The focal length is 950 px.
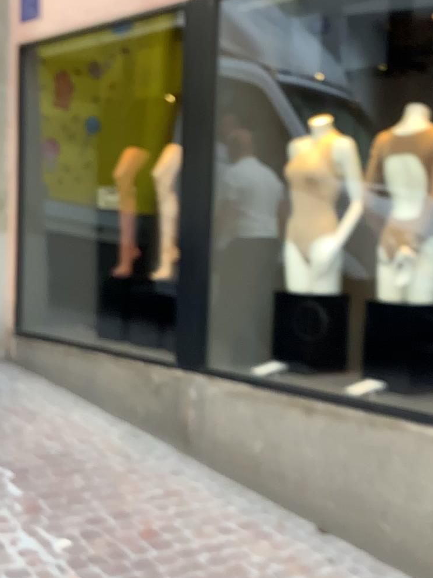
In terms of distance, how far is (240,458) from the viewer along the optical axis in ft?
14.5

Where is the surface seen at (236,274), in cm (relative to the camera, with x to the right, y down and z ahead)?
(10, -7, 484)

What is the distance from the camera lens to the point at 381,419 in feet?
12.3

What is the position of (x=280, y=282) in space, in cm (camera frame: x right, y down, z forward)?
(32, -3, 480)

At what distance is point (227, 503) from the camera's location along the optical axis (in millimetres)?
4170

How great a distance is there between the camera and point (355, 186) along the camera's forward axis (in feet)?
15.2

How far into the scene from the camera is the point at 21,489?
161 inches

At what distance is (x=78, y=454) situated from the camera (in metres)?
4.62

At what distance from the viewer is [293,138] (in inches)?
184

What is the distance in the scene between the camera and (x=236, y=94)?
475 centimetres

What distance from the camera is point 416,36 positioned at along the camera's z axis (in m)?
4.45
